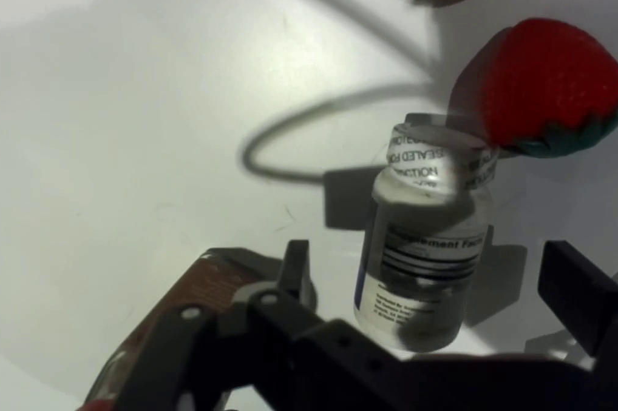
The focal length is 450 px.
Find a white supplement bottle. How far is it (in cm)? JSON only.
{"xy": [431, 210], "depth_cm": 15.4}
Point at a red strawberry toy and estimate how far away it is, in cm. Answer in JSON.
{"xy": [552, 96], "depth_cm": 14.1}
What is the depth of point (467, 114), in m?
0.18
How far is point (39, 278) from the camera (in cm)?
24.3
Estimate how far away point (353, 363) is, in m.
0.09
